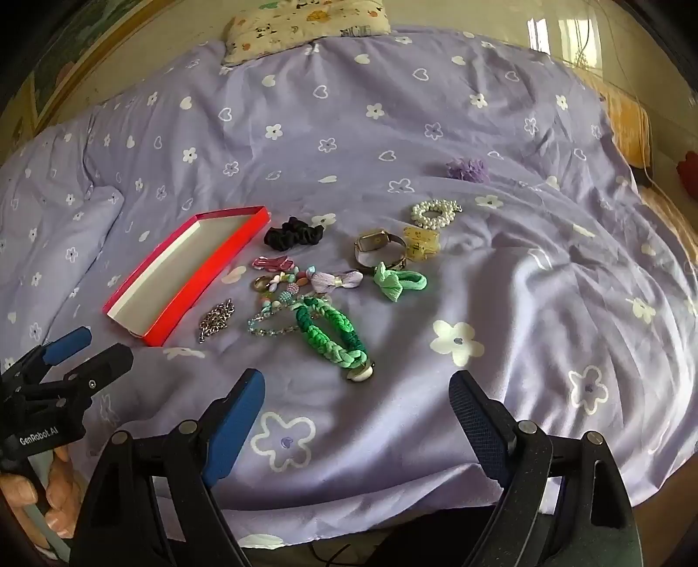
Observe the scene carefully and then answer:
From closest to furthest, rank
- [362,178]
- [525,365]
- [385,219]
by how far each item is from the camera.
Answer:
1. [525,365]
2. [385,219]
3. [362,178]

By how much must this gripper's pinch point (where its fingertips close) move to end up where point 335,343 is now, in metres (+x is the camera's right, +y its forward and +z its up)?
(-0.015, 0.066, 0.004)

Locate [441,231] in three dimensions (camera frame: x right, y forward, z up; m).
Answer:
(0.106, 0.310, 0.083)

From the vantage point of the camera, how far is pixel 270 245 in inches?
13.66

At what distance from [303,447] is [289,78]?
0.726 m

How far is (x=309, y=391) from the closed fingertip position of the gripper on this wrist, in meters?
0.065

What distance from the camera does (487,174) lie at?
0.388 meters

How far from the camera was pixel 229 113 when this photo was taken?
0.488 metres

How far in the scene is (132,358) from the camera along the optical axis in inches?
5.01

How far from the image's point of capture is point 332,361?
19.0 cm

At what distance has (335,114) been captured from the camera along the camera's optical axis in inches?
20.55

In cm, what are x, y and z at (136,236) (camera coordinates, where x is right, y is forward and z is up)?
(-56.9, 51.4, 16.4)

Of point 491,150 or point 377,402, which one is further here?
point 491,150

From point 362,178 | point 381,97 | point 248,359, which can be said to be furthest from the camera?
point 381,97

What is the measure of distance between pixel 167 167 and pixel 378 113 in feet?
1.867

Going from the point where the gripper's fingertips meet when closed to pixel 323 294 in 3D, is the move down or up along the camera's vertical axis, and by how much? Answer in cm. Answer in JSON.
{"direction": "up", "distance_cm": 4.2}

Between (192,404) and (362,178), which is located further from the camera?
(362,178)

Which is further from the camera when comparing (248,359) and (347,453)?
(248,359)

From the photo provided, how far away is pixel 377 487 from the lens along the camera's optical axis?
134 millimetres

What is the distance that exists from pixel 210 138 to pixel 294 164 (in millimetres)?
260

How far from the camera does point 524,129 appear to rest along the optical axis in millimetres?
433

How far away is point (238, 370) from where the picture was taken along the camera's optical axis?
8.02 inches

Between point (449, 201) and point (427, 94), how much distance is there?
1.090 ft

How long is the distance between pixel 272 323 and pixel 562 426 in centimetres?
25.8

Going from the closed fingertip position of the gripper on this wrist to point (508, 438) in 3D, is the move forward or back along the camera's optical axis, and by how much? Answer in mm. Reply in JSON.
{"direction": "back", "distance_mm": 66}

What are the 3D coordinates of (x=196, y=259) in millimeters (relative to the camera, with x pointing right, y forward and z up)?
(-264, 390, 66)

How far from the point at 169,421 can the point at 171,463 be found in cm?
14.5
